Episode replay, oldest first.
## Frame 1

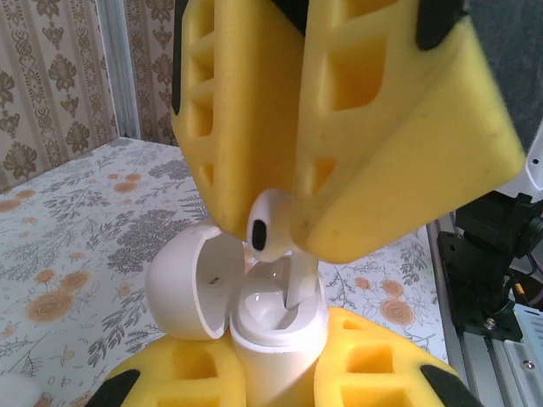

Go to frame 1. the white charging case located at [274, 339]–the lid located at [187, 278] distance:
2.0 cm
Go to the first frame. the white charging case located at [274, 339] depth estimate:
6.3 cm
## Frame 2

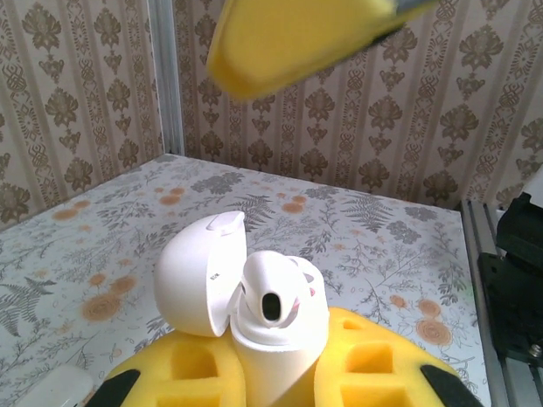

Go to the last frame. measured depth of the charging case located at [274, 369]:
6.3 cm
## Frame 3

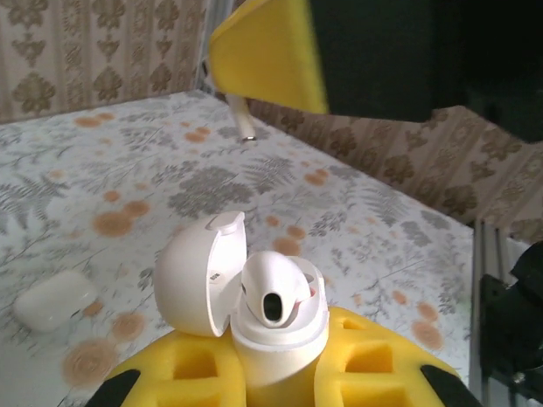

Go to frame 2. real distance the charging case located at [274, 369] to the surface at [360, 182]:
76.1 cm
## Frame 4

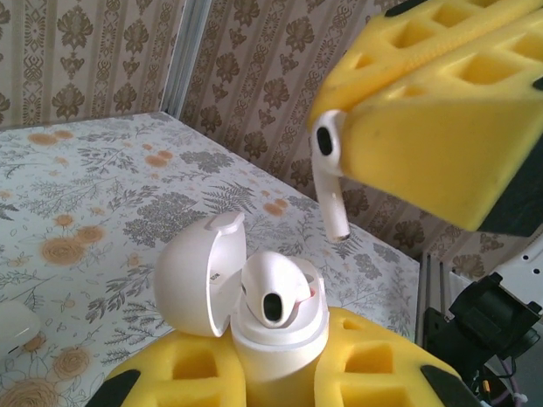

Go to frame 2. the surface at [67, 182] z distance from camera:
68.5 cm
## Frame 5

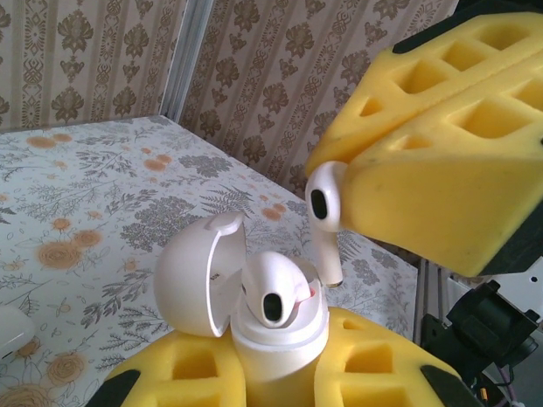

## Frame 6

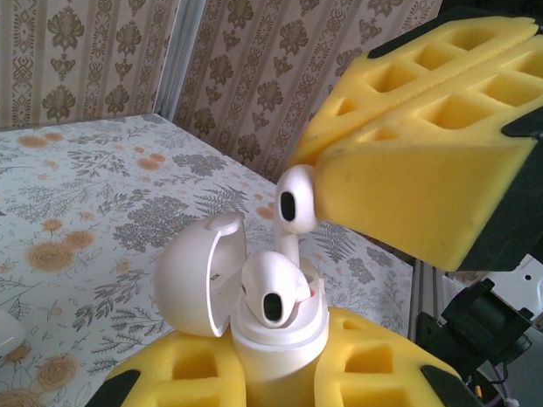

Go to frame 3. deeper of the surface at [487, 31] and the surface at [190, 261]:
the surface at [487, 31]
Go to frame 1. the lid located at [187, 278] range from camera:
6.3 cm
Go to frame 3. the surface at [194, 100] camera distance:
79.3 cm
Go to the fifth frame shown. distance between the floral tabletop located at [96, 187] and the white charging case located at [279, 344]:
53.1 cm
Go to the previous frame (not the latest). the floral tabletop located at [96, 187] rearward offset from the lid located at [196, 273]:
45.5 cm
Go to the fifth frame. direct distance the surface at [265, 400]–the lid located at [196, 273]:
3.0 cm
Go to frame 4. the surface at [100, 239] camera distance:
42.8 cm
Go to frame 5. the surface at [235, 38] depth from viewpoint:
79.6 cm
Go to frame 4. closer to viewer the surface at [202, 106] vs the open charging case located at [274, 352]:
the open charging case located at [274, 352]
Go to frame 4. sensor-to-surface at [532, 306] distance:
38.3 cm
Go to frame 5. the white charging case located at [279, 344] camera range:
6.4 cm
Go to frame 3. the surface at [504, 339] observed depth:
42.1 cm
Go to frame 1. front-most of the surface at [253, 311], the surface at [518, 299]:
the surface at [253, 311]
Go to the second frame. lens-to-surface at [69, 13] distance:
61.8 cm
